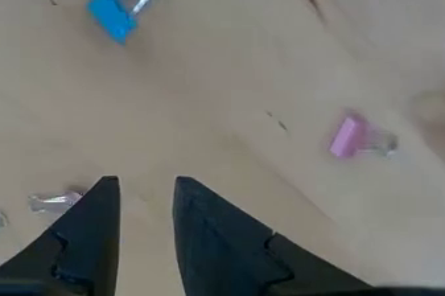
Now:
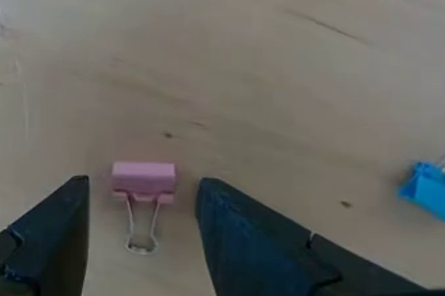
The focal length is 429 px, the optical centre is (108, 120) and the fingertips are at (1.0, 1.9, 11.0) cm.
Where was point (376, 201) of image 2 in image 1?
[73, 6]
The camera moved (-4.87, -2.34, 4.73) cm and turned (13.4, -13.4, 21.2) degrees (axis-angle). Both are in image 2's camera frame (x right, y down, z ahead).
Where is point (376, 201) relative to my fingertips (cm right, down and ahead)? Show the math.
In image 1: (73, 6)
Lens distortion: small
With the camera's turn undone = (73, 6) rotated by (-13.4, 13.4, -21.2) degrees = (152, 109)
Shift in x = 152 - 376 = -224 px
Pixels from centre = 152 - 108 = 44 px
Depth = (focal length · move right - pixels from centre · move ahead) / shift = (429 · (-4.87) - 44 · 4.73) / (-224) = (-2089.23 - 208.12) / (-224) = -2297.35 / (-224) = 10.3 cm
Right of the camera = (x - centre x) · depth / focal length = (376 - 108) · 10.3 / 429 = 6.4 cm
Down from the camera = (y - centre y) · depth / focal length = (201 - 120) · 10.3 / 429 = 1.9 cm
From the fingertips = (right, down, depth) - fingertips = (6.4, 1.9, 10.3) - (1.0, 1.9, 11.0) = (5.4, 0.0, -0.7) cm
If I closed now, would that point be between the fingertips? no
